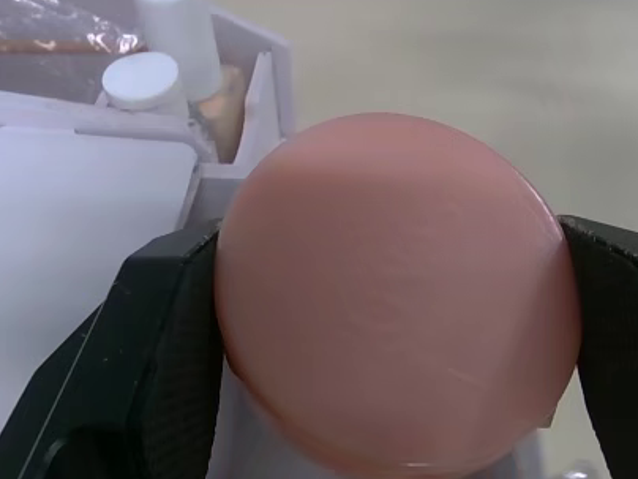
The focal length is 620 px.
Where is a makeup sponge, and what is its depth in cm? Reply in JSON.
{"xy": [395, 290], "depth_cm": 8.4}
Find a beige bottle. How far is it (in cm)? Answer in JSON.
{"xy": [171, 2], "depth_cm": 21.7}
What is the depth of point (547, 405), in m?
0.082
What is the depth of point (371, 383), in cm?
8.0
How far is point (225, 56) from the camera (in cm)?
27.6
